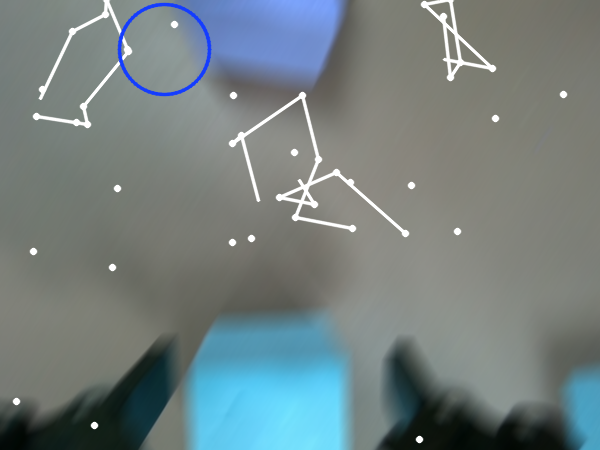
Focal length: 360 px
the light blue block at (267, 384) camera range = 5.4 inches
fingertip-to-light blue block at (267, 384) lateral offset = 0.1 inches left
